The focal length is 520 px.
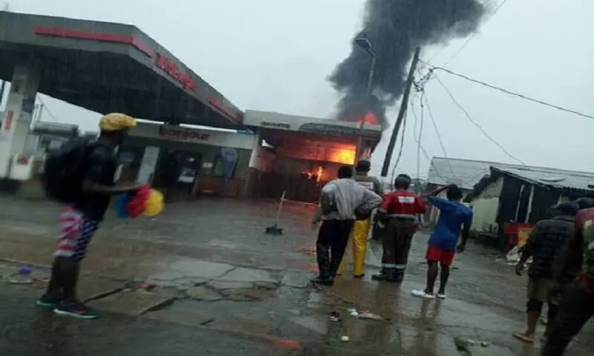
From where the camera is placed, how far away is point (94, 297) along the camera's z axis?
4660mm

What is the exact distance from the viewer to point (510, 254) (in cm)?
1448

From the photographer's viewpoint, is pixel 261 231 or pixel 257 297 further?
pixel 261 231

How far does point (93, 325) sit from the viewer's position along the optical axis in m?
3.80

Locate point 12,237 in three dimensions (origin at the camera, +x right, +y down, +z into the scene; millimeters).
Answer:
(-4110, 865, 7539)

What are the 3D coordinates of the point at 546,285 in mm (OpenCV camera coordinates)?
(2441, 1056, 5090)

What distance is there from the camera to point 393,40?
26.3m

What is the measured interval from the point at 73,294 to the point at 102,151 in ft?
3.72

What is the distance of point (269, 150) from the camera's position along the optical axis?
91.0 feet

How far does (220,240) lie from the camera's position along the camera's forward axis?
1002 centimetres

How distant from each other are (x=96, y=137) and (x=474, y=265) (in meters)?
9.78

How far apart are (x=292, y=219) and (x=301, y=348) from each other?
1269 centimetres

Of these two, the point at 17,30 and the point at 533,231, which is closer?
the point at 533,231

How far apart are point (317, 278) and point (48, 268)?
10.0 feet

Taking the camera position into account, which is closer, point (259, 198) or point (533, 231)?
point (533, 231)

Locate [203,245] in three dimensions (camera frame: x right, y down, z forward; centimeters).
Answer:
(-163, 117, 910)

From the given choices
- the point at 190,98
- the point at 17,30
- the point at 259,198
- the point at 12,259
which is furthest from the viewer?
the point at 259,198

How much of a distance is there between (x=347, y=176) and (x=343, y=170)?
0.34 feet

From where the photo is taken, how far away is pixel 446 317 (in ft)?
18.2

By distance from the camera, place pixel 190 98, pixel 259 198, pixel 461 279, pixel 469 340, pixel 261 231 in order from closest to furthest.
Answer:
pixel 469 340, pixel 461 279, pixel 261 231, pixel 190 98, pixel 259 198

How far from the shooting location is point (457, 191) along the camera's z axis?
6570mm

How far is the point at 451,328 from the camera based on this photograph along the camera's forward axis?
200 inches

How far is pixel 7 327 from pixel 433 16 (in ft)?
83.3
